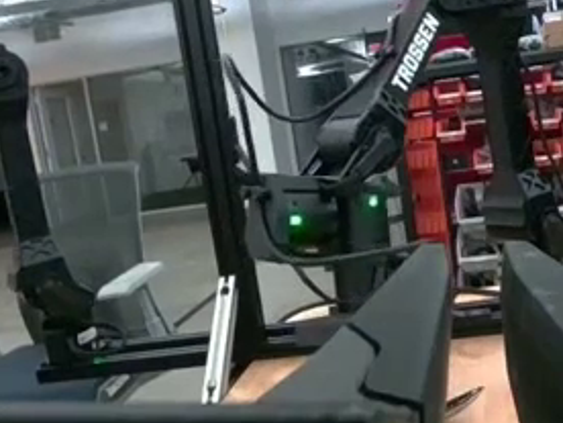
The distance from the camera to the point at x=486, y=193 is 739 mm.
The z-distance from the camera to the point at x=60, y=327 is 915 mm.
From the viewpoint of this photo, the point at x=258, y=203 is 580 mm away.
When the point at x=25, y=233 and the point at x=427, y=115 are compared by distance to the camera, the closer is the point at x=25, y=233.
The difference in camera distance, the point at x=109, y=109 minus the point at x=374, y=276, is 4198 mm.
The vector from the point at x=486, y=193 to the point at x=427, y=115 has a length of 1677 mm.
The distance from the point at x=109, y=109 to the point at x=25, y=233 is 4045 mm.
